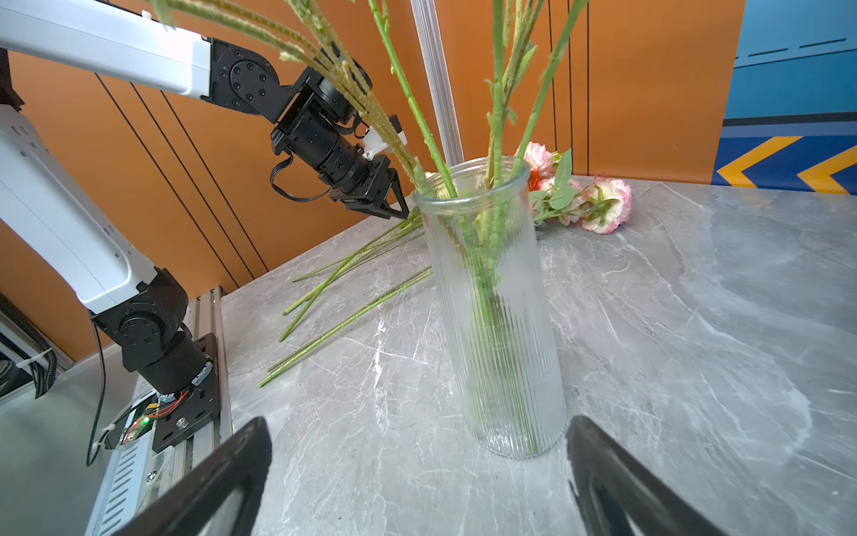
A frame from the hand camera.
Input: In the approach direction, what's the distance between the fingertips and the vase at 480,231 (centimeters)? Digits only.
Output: 8.7
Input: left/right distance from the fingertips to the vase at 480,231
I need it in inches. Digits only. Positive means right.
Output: 1.4
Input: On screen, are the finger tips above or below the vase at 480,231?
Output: below
